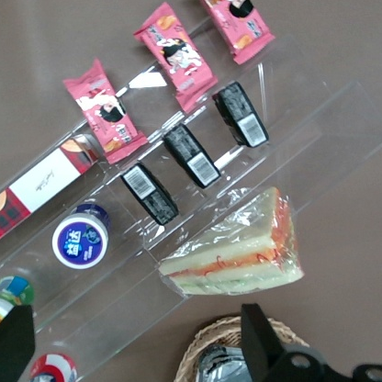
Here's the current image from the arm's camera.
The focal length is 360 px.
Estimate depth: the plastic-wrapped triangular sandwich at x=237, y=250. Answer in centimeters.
Around 31.0 cm.
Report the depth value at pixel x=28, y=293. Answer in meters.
Around 0.424 m.
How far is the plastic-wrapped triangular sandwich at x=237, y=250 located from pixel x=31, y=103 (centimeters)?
Around 36.3 cm.
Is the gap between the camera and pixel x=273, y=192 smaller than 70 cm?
Yes.
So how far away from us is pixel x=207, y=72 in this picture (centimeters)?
Around 44.8 cm.
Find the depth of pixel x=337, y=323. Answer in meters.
Around 0.595 m.
